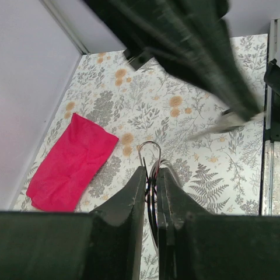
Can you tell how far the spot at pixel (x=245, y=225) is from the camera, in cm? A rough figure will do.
Roughly 3 centimeters.

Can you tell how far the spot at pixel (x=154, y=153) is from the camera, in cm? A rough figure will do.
Roughly 62 centimeters.

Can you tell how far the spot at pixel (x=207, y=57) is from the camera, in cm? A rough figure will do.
Roughly 10 centimeters.

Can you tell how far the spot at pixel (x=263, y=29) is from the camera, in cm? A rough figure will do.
Roughly 70 centimeters.

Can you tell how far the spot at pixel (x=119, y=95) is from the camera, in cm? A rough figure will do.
Roughly 78 centimeters.

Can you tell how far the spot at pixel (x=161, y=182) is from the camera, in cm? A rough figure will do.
Roughly 11 centimeters.

